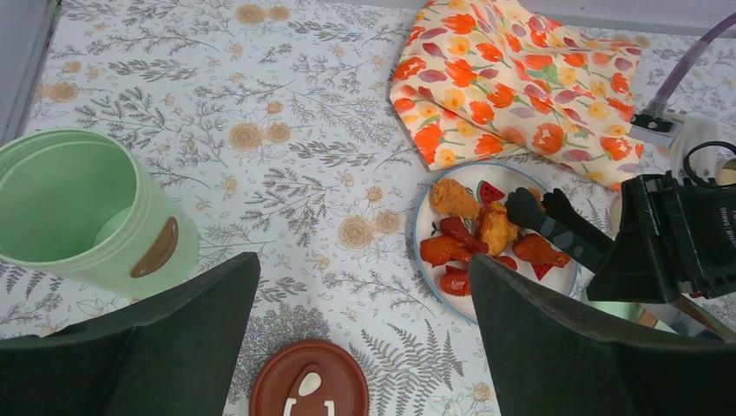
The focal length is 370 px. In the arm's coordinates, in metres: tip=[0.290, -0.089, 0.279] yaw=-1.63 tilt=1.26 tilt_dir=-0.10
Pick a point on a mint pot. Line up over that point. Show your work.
Mint pot: pixel (77, 208)
Where the gripper would land: (329, 324)
Gap right in the picture ≈ -0.245 m
Gap up in the picture ≈ 0.094 m
Picture right, in the arm's axes = (cos(yaw), sin(yaw)) = (cos(-1.63), sin(-1.63)) = (-0.059, -0.998)
Picture up, in the arm's axes = (-sin(yaw), cos(yaw)) = (0.998, -0.059)
Move = gap right · picture right + gap up · picture up = -0.245 · (-0.059, -0.998) + 0.094 · (0.998, -0.059) = (0.108, 0.239) m
Goal = tip + move = (0.290, -0.089) + (0.108, 0.239) = (0.398, 0.150) m
Length of the move = √(0.108² + 0.239²) = 0.262 m
Lined up before the move (within 0.02 m)? 0.262 ≥ 0.02, so no
